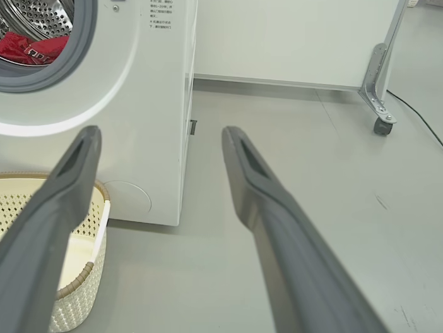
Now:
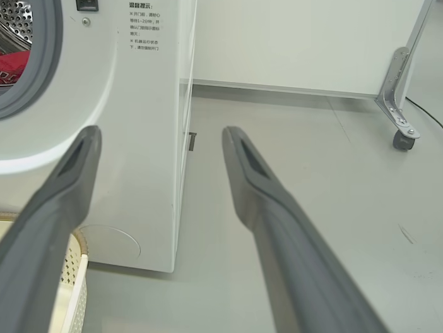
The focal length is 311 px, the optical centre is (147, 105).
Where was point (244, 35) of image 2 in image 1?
[240, 32]
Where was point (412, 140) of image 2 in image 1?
[390, 125]
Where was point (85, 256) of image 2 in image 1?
[108, 203]
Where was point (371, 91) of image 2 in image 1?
[354, 84]
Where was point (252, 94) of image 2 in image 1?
[248, 88]
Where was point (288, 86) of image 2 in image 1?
[280, 80]
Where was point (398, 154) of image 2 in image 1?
[378, 138]
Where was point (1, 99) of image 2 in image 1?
[40, 73]
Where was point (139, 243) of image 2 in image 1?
[150, 198]
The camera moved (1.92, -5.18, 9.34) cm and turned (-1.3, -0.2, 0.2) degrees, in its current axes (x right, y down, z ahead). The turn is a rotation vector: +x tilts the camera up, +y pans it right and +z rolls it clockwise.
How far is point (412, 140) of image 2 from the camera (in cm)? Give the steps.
Match in image 1: (390, 125)
Lens distortion: too large to triangulate
Depth by eye ≈ 75.0 cm
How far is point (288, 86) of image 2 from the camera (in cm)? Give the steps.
Match in image 1: (280, 80)
Lens distortion: small
Corrected for the turn = (280, 80) rotated by (1.3, 0.2, -0.2) degrees = (281, 72)
Disparity in y = 72 − 86 = -14 px
Pixels from centre = 72 − 105 = -33 px
Depth = (focal length × move down − pixels from centre × move ahead) / disparity = (311 × (-5.18) − (-33) × 9.34) / (-14) = (-1610.98 − (-308.22)) / (-14) = -1302.76 / (-14) = 93.1 cm
